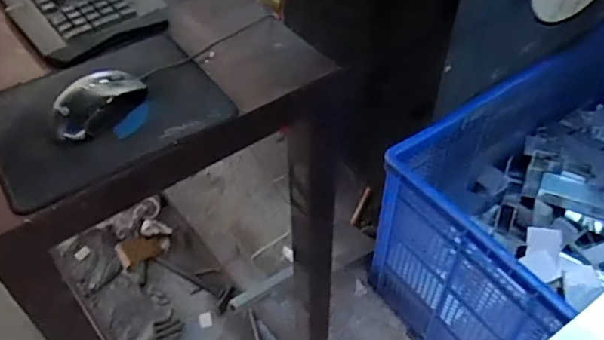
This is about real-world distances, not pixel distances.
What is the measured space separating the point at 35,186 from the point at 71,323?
0.651 feet

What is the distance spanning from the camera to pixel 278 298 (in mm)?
1514

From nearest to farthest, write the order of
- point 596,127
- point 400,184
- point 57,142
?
point 57,142 < point 400,184 < point 596,127

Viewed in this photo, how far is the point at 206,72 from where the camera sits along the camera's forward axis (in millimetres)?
674

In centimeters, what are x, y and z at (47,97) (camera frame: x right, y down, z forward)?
(-29.0, -8.3, 64.4)

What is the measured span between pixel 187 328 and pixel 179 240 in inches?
13.40

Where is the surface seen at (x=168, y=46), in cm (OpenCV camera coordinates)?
(-17.0, -15.8, 71.9)

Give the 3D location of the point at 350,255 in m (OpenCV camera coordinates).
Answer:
(0.144, 0.254, 1.658)

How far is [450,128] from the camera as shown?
1367mm

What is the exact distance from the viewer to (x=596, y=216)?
63.47 inches

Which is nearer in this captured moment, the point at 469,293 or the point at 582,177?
the point at 469,293

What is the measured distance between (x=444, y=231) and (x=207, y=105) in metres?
0.81

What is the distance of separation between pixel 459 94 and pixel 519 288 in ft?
2.01

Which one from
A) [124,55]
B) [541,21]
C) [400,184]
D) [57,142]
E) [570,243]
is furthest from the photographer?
[570,243]

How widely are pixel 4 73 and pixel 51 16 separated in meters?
0.10

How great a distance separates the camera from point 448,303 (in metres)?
1.37

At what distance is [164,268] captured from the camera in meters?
1.73

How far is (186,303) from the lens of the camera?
1646mm

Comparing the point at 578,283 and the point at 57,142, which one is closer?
the point at 57,142

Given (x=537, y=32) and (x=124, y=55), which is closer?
(x=124, y=55)

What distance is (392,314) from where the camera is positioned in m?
1.64

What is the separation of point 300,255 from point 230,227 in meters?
0.98

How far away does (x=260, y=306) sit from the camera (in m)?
1.48
